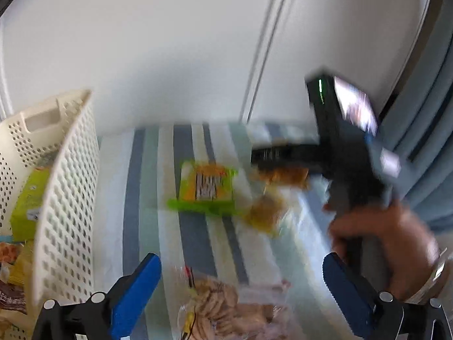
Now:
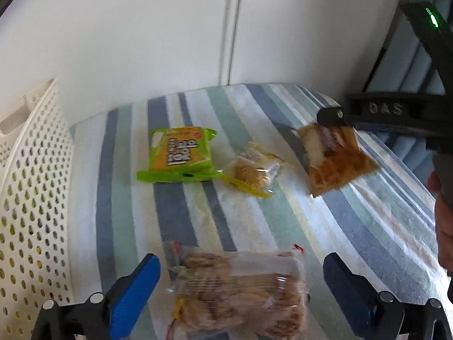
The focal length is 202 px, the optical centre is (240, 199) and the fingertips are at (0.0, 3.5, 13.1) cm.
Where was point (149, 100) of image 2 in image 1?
[175, 125]
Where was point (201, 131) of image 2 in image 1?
[226, 171]
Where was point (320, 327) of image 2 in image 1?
out of view
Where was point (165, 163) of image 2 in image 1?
[193, 196]
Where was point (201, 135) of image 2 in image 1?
[226, 175]
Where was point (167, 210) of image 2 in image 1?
[190, 237]
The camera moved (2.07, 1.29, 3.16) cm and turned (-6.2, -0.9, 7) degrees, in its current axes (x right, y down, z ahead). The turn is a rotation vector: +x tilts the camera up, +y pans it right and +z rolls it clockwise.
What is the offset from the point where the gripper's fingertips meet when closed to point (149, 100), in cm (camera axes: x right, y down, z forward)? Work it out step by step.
In image 1: (175, 125)
Lens distortion: too large to triangulate
Estimated depth ~ 25.2 cm
Right of the camera ~ -13.3 cm
Down from the camera ~ -14.6 cm
From the fingertips = (right, down, depth) - fingertips = (-13.3, -14.6, 25.2) - (0.0, 3.5, 13.1) = (-13.3, -18.1, 12.1) cm
If I closed now, would that point be between the fingertips? no
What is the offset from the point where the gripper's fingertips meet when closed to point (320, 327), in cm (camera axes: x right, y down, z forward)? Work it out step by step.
In image 1: out of view, so can't triangulate
Estimated depth ~ 12.4 cm
Right of the camera ~ 6.2 cm
Down from the camera ~ 9.8 cm
From the fingertips = (right, down, depth) - fingertips = (6.2, 9.8, 12.4) - (0.0, 3.5, 13.1) = (6.2, 6.3, -0.7) cm
If I closed now, would that point be between the fingertips? no
